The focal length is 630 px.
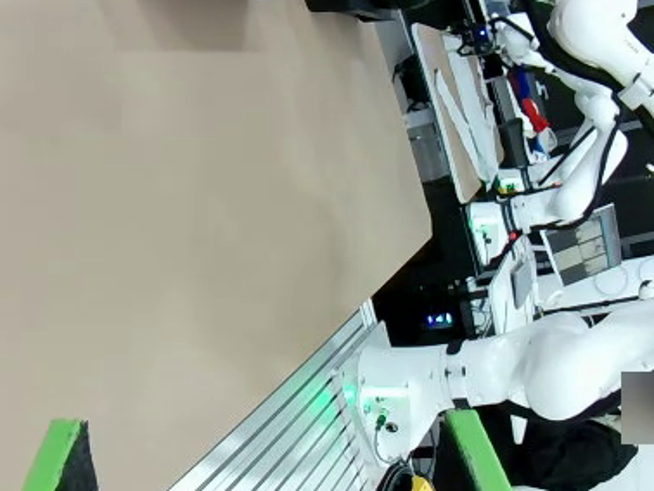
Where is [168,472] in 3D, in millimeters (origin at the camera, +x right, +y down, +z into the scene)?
(-116, 170, 436)

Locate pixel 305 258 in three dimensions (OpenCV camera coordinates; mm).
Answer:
(-24, 14, 698)

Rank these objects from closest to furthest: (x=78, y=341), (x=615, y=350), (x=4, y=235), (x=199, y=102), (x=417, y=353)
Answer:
(x=4, y=235) → (x=78, y=341) → (x=199, y=102) → (x=615, y=350) → (x=417, y=353)

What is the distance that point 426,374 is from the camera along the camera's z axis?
1016 millimetres

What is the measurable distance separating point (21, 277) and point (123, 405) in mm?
118

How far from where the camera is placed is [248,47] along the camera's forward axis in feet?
2.228

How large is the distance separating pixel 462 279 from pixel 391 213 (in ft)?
3.807

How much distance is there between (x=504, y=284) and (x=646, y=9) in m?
2.970

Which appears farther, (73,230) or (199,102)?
(199,102)

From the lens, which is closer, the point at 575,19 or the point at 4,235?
the point at 4,235

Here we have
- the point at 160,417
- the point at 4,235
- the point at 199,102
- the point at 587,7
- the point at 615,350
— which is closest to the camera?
the point at 4,235

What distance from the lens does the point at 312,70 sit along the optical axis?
82.2 cm

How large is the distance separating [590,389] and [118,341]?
71.4cm

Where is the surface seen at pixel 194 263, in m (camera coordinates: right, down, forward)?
(-0.111, 0.015, 0.518)

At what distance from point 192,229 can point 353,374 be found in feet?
1.942

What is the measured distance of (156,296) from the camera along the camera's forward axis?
0.466 m

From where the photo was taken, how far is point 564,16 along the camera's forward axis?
0.784 metres

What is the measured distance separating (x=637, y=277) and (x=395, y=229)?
2398mm

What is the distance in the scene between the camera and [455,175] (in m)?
1.960

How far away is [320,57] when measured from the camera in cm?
86.2

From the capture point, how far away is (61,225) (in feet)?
1.286

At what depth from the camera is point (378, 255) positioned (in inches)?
35.63

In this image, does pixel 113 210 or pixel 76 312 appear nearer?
pixel 76 312
